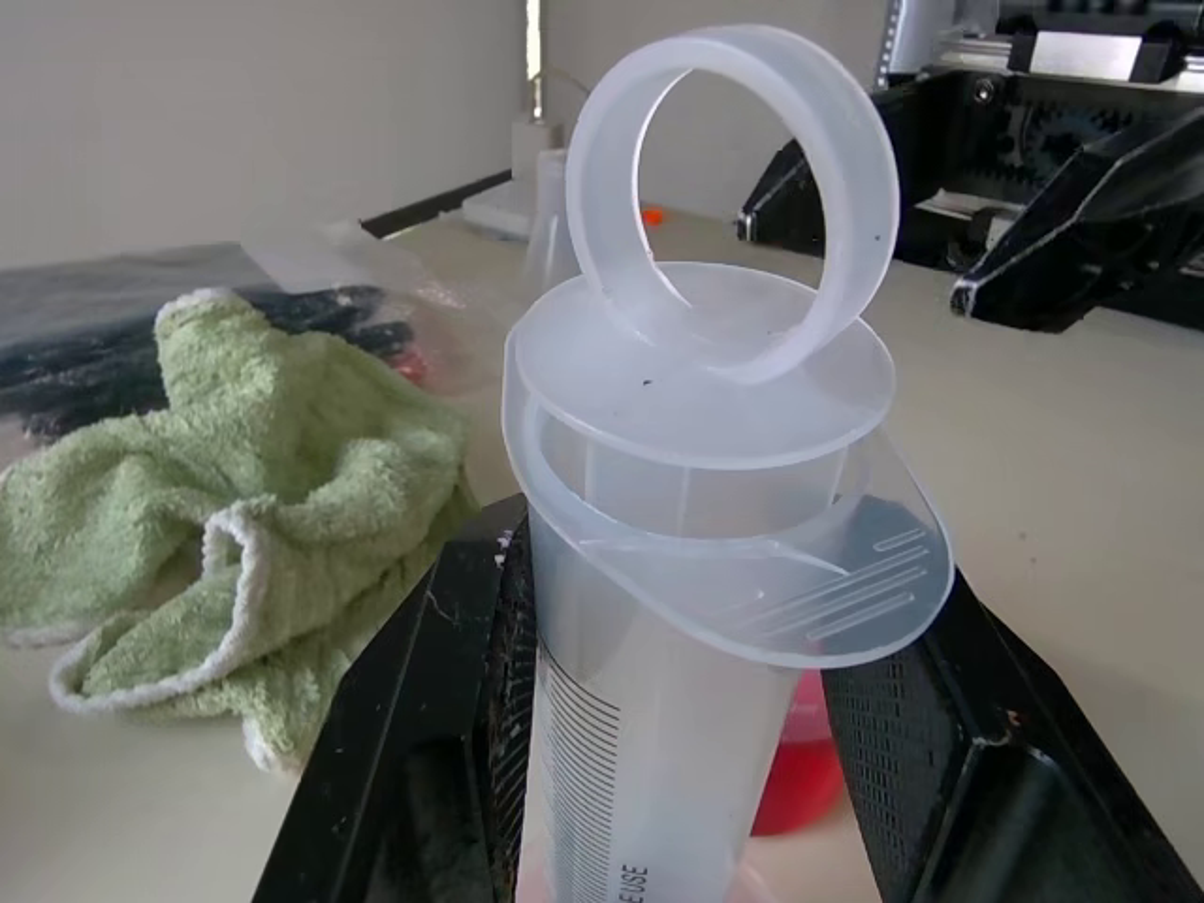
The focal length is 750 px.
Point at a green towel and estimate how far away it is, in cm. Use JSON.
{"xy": [222, 540], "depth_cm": 30.1}
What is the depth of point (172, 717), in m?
0.281
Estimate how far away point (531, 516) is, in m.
0.084
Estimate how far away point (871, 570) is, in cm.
7.1
